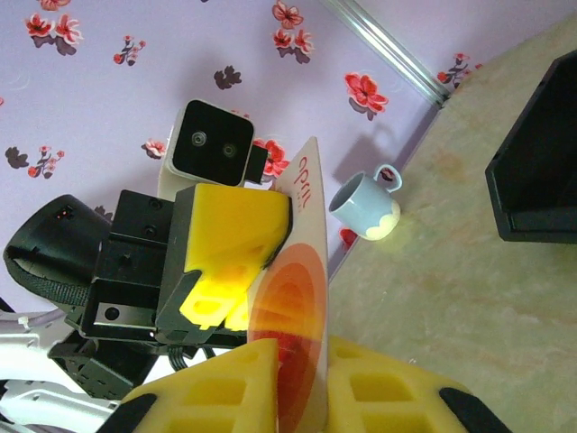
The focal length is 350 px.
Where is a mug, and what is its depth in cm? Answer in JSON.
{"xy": [363, 205], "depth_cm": 55.8}
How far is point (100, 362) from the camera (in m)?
0.24
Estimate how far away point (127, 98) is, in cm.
68.0
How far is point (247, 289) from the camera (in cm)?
13.1
